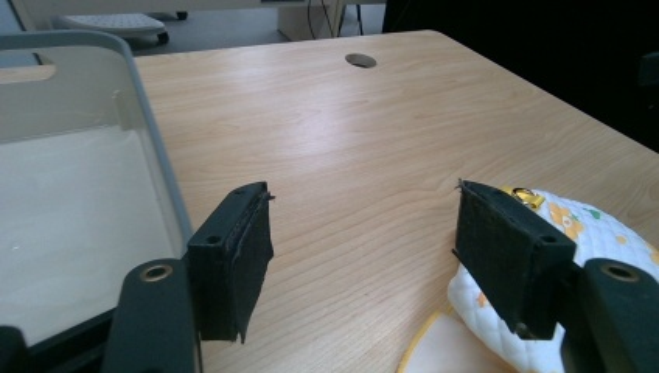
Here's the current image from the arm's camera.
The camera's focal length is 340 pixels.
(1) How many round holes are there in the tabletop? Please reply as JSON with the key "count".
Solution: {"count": 1}
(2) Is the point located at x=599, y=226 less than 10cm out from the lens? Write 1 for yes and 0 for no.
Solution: 0
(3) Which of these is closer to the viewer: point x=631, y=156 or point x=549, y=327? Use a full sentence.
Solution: In this photo, of point x=631, y=156 and point x=549, y=327, the one closer to the camera is point x=549, y=327.
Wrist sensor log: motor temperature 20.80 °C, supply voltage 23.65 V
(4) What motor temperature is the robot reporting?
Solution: The motor temperature is 20.80 °C.
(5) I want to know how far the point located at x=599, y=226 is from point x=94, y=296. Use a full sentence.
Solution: The distance separating the point located at x=599, y=226 and point x=94, y=296 is roughly 34.3cm.
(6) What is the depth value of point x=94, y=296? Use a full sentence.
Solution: The distance from the camera to point x=94, y=296 is 20.8cm.
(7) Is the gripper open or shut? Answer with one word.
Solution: Open
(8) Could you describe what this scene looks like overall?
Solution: A wooden-topped table is seen from between the two black jaws of a gripper. A pale plastic container with a grey rim is on the left, and a white quilted fabric item with a flower pattern is on the right. Behind the table there is a grey floor and a dark area.
